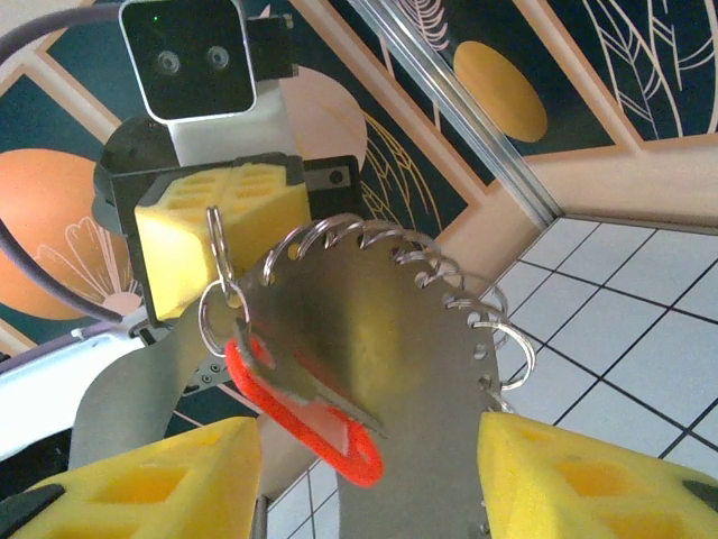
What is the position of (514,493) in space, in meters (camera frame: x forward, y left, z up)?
(0.073, -0.026, -0.036)

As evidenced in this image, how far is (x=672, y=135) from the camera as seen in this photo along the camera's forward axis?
448 mm

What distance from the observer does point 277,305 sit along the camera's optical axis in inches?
4.58

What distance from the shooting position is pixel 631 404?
0.403m

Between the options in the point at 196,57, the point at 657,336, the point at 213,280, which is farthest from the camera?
the point at 657,336

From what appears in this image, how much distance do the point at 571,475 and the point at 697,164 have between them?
0.517 m

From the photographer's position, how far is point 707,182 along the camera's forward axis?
0.460 metres

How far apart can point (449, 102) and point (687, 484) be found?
0.727m

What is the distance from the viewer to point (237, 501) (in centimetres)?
7.9

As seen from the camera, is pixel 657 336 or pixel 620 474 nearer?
pixel 620 474

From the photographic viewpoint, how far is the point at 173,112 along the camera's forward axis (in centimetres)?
17.0

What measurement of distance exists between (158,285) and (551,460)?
0.108 m

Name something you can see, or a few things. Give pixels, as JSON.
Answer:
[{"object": "keyring", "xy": [246, 348]}]

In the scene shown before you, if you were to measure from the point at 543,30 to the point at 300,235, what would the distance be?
48.4 cm

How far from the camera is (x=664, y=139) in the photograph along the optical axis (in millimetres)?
462

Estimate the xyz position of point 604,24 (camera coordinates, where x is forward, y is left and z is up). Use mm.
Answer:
(409, -229, 233)

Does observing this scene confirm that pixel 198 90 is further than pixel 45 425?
No

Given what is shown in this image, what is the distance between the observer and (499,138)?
731 mm
